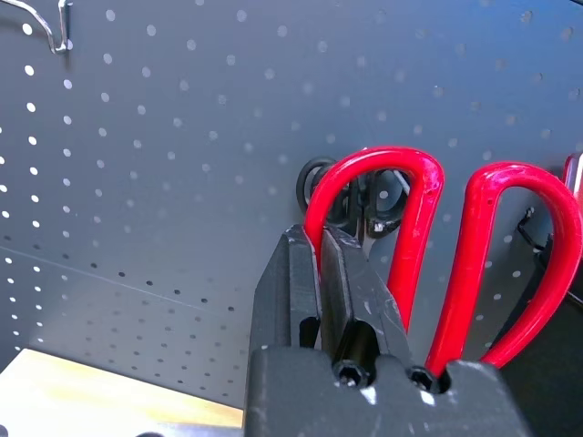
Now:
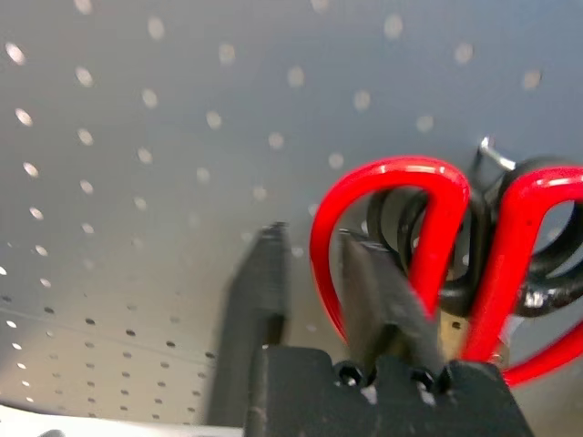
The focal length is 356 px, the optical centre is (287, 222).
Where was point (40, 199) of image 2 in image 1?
[102, 183]
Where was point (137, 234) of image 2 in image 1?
[162, 207]
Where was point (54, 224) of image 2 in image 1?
[108, 200]
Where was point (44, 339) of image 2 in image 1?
[85, 290]
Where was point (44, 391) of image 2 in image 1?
[77, 339]
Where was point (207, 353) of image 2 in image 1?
[203, 299]
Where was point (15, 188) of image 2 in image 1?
[88, 175]
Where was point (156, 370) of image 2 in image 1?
[164, 316]
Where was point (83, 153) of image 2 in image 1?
[135, 153]
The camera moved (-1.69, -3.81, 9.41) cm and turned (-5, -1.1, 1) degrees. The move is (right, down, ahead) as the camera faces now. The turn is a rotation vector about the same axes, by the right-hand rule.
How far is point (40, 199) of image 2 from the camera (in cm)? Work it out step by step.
Match in image 1: (102, 183)
Lens distortion: small
Without the rotation = (102, 183) rotated by (5, 1.1, -1) degrees = (107, 155)
Shift in x = 107 - 40 = 67 px
Pixels from centre = 107 - 287 = -180 px
Depth = (focal length * move right - pixels from centre * move ahead) / shift = (356 * (-1.69) - (-180) * 9.41) / 67 = (-601.64 - (-1693.8)) / 67 = 1092.16 / 67 = 16.3 cm
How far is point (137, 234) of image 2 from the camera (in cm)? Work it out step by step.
Match in image 1: (162, 207)
Lens distortion: small
Without the rotation = (162, 207) rotated by (5, 1.1, -1) degrees = (168, 178)
Shift in y = 178 - 234 = -56 px
Pixels from centre = 178 - 222 = -44 px
Depth = (focal length * move down - pixels from centre * move ahead) / shift = (356 * (-3.81) - (-44) * 9.41) / (-56) = (-1356.36 - (-414.04)) / (-56) = -942.32 / (-56) = 16.8 cm
